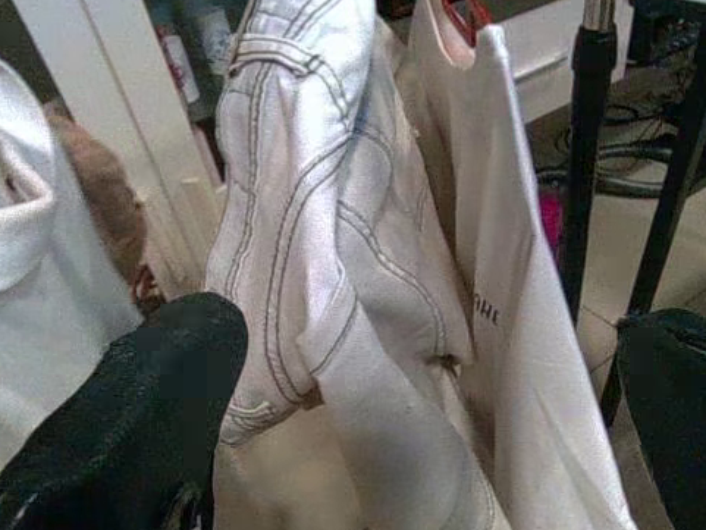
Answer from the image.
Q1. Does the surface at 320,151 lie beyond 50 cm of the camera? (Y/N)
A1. N.

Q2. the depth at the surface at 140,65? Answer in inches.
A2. 28.4 in.

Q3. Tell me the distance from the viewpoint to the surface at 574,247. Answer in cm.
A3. 54.1 cm.

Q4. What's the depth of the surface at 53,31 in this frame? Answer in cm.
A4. 65.6 cm.

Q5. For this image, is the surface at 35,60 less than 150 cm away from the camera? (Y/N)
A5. Y.

